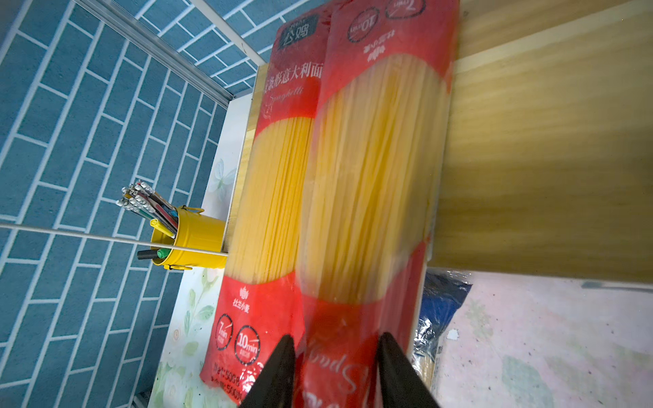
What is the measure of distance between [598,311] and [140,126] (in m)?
0.764

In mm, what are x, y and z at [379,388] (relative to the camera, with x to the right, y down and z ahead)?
(19, 61, 84)

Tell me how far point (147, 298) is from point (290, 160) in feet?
1.950

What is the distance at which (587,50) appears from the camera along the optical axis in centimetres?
11.6

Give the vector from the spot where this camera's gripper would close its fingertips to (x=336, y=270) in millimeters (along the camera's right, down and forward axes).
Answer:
(3, -26, 4)

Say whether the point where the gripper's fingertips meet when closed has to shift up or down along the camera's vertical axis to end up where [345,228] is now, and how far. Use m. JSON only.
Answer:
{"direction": "up", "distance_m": 0.043}

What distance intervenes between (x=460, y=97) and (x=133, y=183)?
2.040 feet

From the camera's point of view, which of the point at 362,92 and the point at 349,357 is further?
the point at 362,92

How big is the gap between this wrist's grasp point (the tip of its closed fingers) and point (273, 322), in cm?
5.0

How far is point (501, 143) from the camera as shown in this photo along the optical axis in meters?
0.126

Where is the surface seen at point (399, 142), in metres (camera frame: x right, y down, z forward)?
(0.033, -0.030, 0.108)

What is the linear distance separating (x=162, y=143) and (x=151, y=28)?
8.80 inches

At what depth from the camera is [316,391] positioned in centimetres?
8.4

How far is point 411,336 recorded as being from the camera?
10.1 cm

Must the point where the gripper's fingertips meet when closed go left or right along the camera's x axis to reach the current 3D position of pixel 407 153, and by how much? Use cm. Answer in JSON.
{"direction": "right", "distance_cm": 3.6}

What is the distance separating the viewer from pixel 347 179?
0.111 m

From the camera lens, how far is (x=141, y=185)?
33.3 cm

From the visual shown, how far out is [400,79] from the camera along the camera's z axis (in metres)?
0.114

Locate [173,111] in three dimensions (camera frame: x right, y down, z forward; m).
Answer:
(-0.379, -0.225, 0.561)

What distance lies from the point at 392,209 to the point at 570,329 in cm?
23.1

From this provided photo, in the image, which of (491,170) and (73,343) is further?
(73,343)

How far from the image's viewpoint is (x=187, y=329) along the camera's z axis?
48.3cm

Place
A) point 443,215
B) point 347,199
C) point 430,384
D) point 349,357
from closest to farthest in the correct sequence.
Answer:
point 349,357 → point 347,199 → point 443,215 → point 430,384

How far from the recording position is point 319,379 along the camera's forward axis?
85 millimetres

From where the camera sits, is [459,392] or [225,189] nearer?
[459,392]

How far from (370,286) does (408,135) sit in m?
0.067

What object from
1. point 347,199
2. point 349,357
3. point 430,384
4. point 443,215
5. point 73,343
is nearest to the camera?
point 349,357
